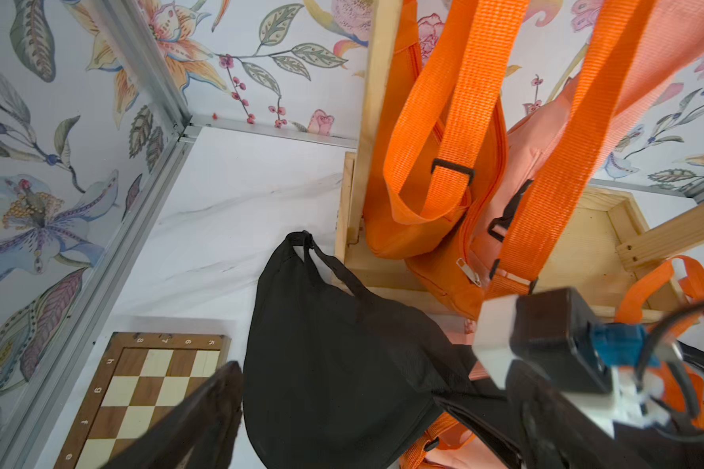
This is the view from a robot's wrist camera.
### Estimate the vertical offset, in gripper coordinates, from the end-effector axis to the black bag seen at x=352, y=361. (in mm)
down 175 millimeters

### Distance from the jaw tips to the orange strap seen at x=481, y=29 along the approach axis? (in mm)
about 102 millimeters

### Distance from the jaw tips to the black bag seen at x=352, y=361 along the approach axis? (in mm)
about 142 millimeters

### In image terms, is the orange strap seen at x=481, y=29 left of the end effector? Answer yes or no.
no

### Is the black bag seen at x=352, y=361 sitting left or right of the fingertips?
left

